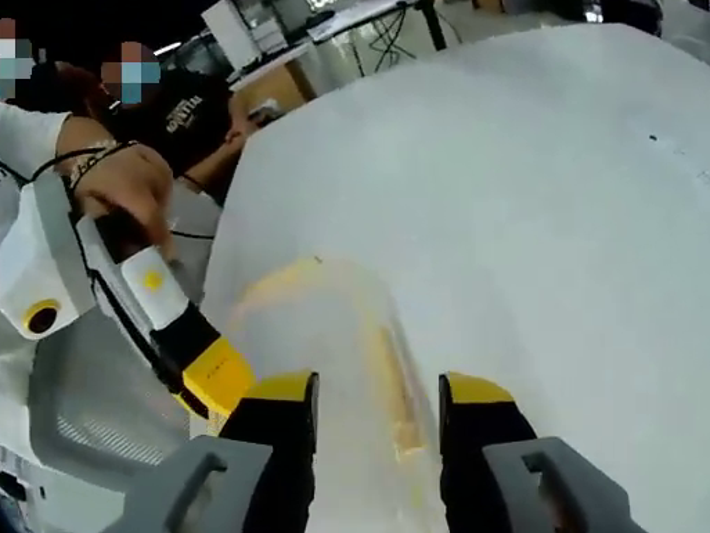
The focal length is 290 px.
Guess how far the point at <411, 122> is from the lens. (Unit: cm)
36.1

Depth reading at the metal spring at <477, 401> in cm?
No metal spring in this image

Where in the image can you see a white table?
<541, 215>

